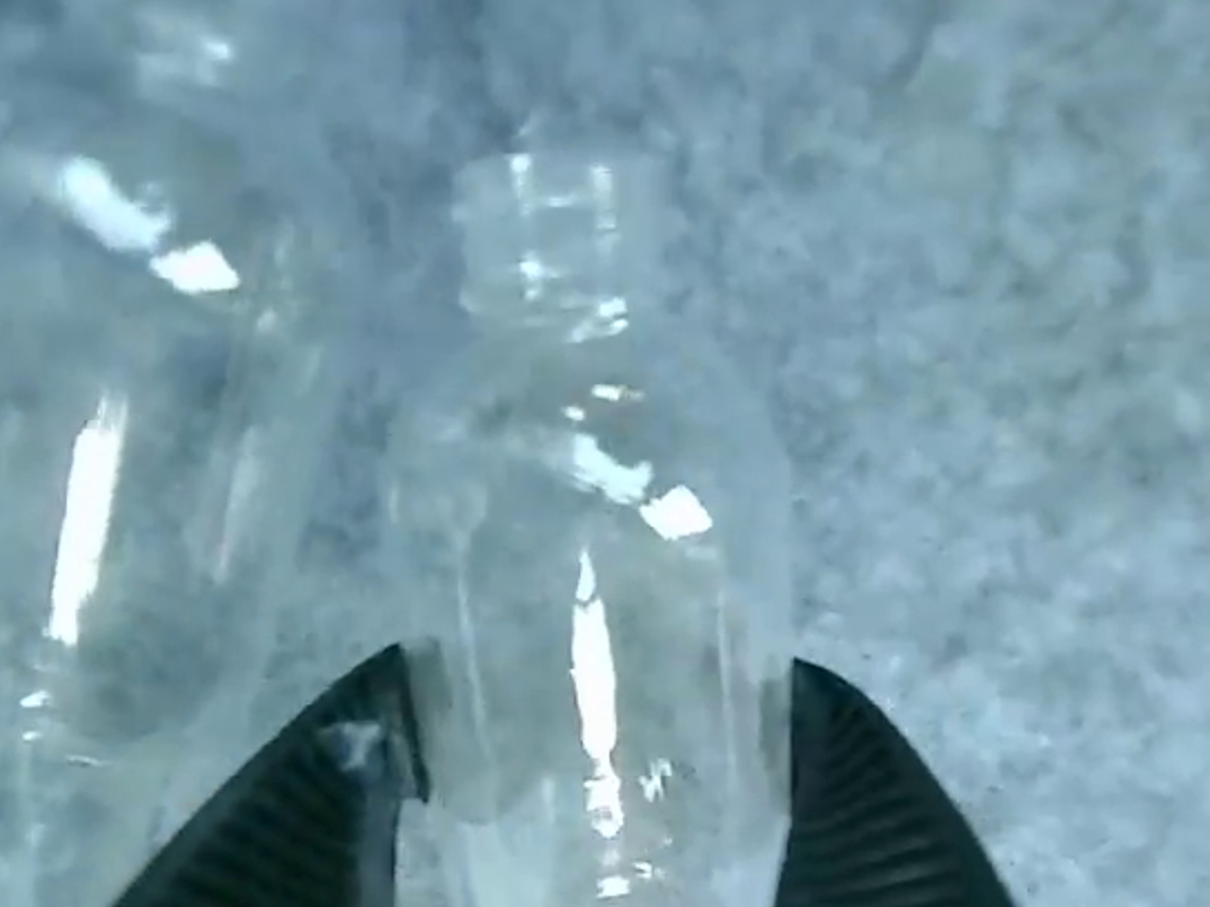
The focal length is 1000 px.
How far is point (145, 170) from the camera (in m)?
0.11
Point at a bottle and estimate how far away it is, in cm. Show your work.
Position in the image: (588, 492)
Opposite edges: (401, 587), (788, 587)
Apparent span = 788 − 401 = 387 px
Actual span ≈ 4.8 cm
Depth = focal length × actual span ÷ apparent span = 1000 × 4.8 ÷ 387 = 12.4 cm
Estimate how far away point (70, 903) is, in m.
0.14
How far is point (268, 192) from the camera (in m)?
0.11
